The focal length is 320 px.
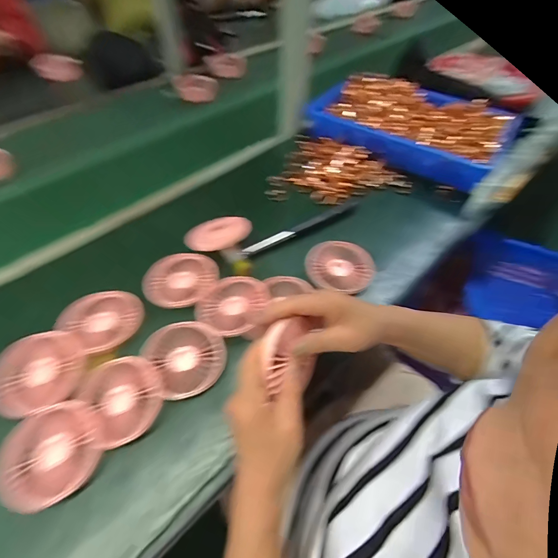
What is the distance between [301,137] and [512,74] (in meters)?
0.880

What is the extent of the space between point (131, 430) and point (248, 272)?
0.237 meters

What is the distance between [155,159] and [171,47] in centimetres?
28.8

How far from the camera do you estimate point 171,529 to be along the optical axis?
11.64 inches

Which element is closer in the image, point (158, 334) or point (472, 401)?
point (472, 401)

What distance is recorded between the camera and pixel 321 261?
46.7 centimetres

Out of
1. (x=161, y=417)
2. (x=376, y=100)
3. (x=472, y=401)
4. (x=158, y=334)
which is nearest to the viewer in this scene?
(x=472, y=401)

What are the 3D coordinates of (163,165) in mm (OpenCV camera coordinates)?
(-336, -330, 922)

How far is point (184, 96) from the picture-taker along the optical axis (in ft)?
2.639

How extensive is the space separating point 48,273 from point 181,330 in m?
0.291

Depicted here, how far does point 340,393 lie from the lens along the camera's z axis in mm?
581

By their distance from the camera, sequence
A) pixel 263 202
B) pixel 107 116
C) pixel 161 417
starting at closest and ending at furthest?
1. pixel 161 417
2. pixel 263 202
3. pixel 107 116

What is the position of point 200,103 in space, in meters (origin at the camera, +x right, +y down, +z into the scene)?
(-0.200, -0.448, 0.811)

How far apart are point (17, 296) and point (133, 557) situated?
0.414m

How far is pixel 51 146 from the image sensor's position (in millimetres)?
811

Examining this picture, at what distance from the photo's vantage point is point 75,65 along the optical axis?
0.833 m

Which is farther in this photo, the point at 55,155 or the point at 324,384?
the point at 55,155

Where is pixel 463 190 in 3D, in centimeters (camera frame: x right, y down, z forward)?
(35.3, -17.0, 60.6)

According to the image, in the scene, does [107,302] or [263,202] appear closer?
[107,302]

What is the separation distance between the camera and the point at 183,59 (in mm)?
859

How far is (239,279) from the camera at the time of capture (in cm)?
43.5

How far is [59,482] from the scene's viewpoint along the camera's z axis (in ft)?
0.993

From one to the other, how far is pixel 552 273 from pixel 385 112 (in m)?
0.657
